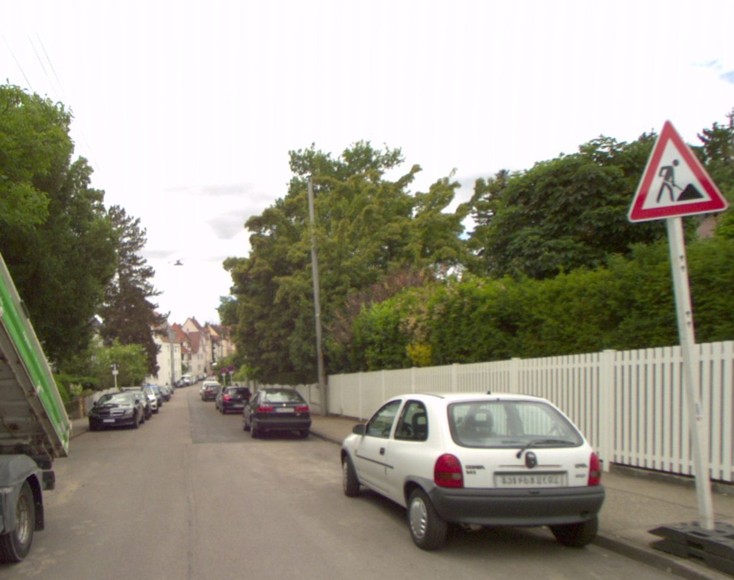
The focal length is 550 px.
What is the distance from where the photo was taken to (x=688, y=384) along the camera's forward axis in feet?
24.1

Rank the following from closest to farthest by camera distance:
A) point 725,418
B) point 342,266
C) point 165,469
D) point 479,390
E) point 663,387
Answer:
point 725,418, point 663,387, point 165,469, point 479,390, point 342,266

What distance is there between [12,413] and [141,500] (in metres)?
3.17

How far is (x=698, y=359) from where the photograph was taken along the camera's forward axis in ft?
25.4

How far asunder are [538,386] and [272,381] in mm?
30741

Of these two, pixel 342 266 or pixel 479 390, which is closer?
pixel 479 390

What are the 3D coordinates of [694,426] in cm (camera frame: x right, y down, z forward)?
(357, 164, 728)

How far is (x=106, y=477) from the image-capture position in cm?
888

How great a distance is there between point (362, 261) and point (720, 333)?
16638mm

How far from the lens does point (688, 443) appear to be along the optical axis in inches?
285

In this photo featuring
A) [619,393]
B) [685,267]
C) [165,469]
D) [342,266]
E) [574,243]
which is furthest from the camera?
[342,266]

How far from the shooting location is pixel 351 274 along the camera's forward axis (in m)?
22.8

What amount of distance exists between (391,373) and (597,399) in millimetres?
8294

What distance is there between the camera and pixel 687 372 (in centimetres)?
738

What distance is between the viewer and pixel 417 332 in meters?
14.5

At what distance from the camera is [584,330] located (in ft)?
32.9

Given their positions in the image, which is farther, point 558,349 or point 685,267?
point 558,349

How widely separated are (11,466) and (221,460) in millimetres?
6604

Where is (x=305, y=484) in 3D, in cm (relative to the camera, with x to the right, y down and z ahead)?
(-102, 317, 869)

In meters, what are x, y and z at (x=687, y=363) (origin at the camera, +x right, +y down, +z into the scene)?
(3.49, 0.93, 7.40)

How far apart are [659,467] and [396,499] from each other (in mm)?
3862

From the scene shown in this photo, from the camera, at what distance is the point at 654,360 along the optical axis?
854 centimetres
